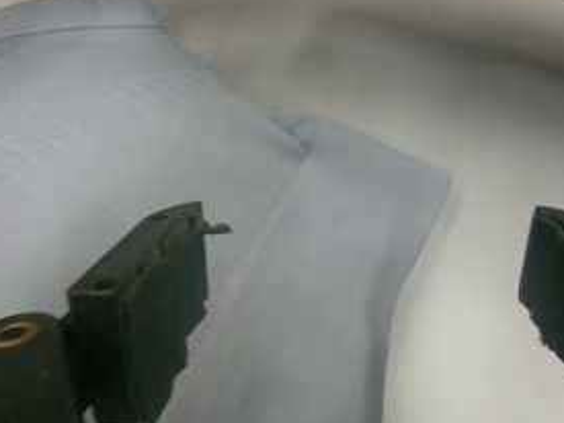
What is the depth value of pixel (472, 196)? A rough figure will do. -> 20 cm
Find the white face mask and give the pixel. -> This image doesn't seem to have a white face mask in it.
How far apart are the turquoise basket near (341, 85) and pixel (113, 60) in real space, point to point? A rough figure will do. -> I can't find the turquoise basket in this picture.
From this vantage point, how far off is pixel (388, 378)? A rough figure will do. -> 16 cm
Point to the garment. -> (44, 126)
